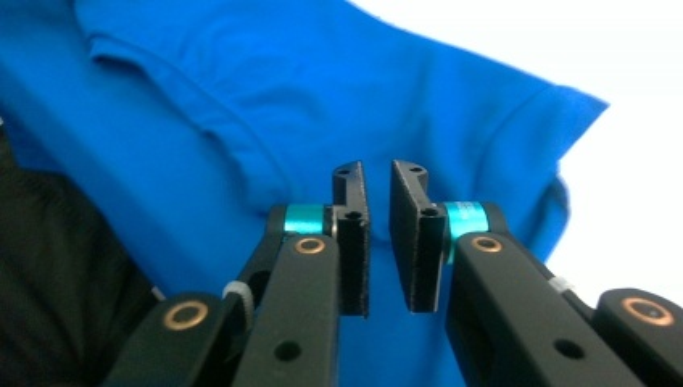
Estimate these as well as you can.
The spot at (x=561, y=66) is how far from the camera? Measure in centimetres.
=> 22.9 cm.
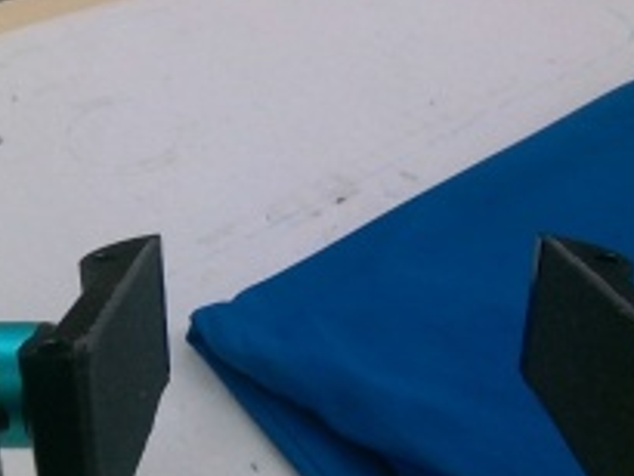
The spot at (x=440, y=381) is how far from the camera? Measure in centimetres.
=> 19.5 cm.
